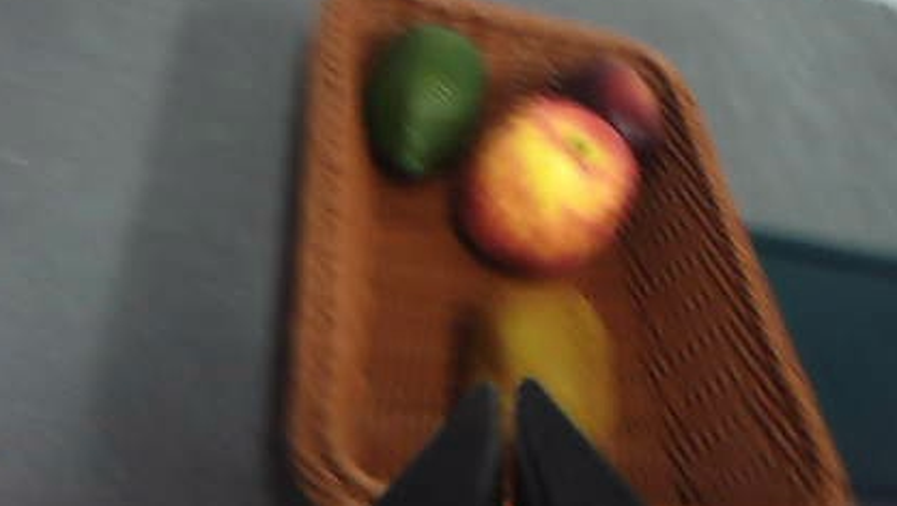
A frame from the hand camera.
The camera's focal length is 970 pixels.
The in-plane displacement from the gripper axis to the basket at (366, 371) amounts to 55 millimeters to the left and 127 millimeters down.
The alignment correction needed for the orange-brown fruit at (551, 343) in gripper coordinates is 14 millimeters to the right and 106 millimeters down.
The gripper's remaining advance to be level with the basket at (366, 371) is 214 millimeters.
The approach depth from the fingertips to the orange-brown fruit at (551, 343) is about 199 millimeters.
